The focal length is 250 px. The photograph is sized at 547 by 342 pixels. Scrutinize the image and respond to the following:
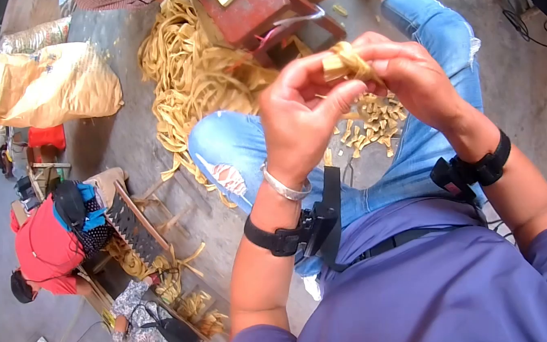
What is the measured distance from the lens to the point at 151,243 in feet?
2.81

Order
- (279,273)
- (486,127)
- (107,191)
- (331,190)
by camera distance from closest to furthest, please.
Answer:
(486,127)
(279,273)
(331,190)
(107,191)

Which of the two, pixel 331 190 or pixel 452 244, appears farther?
pixel 331 190

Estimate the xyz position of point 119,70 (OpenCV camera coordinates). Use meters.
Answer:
(-0.831, -0.510, 1.050)

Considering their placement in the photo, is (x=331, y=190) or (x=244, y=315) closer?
(x=244, y=315)

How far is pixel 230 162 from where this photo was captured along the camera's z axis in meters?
0.38

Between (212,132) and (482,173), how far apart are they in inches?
14.79

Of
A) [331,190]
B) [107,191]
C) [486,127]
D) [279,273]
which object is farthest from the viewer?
[107,191]

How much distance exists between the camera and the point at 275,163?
228mm

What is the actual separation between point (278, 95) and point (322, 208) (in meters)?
0.15

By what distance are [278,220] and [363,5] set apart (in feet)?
2.41

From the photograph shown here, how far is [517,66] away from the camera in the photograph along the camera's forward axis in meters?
0.48

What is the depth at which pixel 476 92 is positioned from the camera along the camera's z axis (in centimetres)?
30.7

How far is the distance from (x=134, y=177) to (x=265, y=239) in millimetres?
1238

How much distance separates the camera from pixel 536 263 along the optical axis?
0.13 metres

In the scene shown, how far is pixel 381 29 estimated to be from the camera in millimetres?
628

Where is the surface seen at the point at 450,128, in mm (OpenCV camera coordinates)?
(175, -44, 201)

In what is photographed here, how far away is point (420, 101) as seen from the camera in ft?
0.62

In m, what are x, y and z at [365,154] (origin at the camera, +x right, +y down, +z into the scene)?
(0.300, -0.053, 0.777)

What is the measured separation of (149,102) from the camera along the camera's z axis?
1.02m

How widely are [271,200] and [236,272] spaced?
113 mm

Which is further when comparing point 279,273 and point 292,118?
point 279,273

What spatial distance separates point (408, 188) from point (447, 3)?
65.8cm
